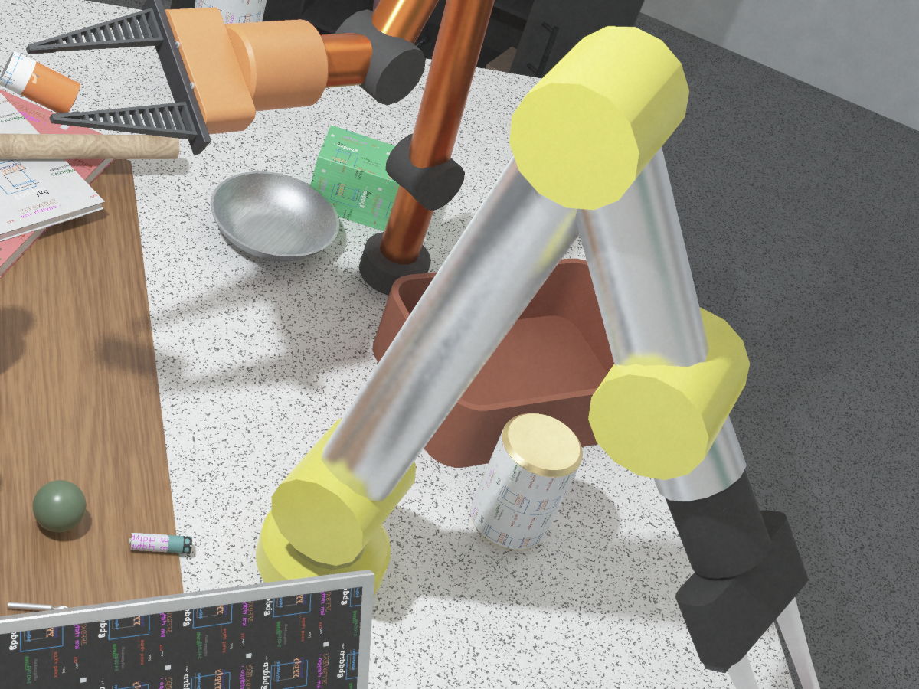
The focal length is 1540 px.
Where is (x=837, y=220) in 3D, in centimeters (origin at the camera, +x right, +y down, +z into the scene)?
(87.7, -28.9, 356.9)

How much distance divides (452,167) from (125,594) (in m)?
0.526

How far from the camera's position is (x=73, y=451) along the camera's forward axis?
1.333 metres

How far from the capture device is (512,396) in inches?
60.39

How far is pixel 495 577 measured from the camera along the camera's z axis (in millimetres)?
1363

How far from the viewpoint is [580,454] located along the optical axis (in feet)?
4.416

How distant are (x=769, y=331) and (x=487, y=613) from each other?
1974 millimetres

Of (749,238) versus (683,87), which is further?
(749,238)

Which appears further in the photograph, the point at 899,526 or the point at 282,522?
the point at 899,526

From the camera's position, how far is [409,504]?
139.8 cm

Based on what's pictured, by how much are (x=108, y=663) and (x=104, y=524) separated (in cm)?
28.2

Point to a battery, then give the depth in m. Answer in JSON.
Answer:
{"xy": [39, 83], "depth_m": 1.066}

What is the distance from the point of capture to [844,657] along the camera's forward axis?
2593mm

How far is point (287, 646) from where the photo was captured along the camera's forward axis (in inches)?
42.27

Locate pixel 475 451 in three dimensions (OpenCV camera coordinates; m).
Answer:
(0.015, 0.100, 1.438)

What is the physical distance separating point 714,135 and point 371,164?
2193mm

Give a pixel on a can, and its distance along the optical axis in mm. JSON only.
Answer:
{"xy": [525, 481], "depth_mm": 1328}

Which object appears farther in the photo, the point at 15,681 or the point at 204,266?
the point at 204,266

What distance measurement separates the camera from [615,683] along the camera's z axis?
4.316 ft
